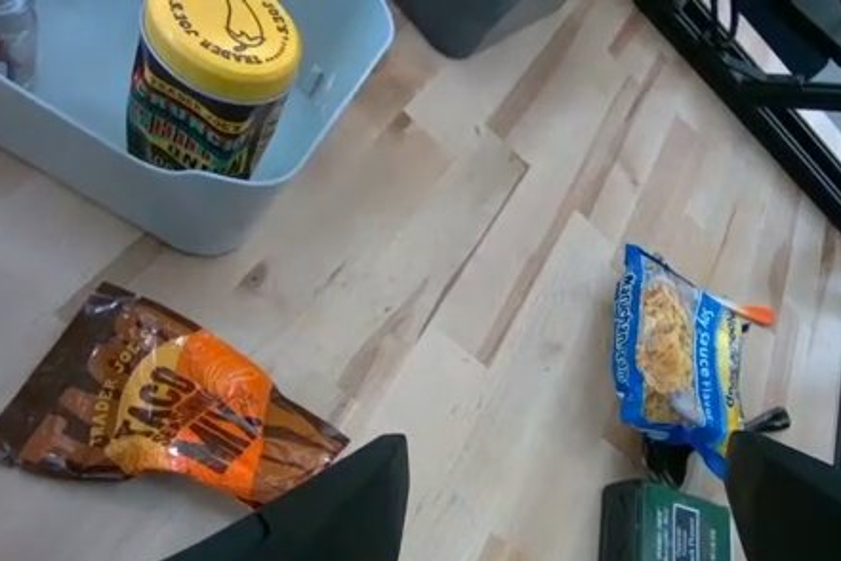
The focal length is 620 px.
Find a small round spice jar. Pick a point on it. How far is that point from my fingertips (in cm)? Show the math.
Where the fingertips would meet: pixel (569, 457), depth ≈ 11.0 cm
Small round spice jar: pixel (222, 46), depth ≈ 20.2 cm
Ahead = object depth - fingertip depth = 20.2 - 11.0 = 9.2 cm
Right of the fingertips ≈ -10.6 cm
Down from the fingertips ≈ -11.9 cm
Distance = √(ahead² + right² + down²) = √(9.2² + (-10.6)² + (-11.9)²) = 18.4 cm
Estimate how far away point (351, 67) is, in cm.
30.9
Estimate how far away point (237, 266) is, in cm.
29.7
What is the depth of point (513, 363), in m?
0.372
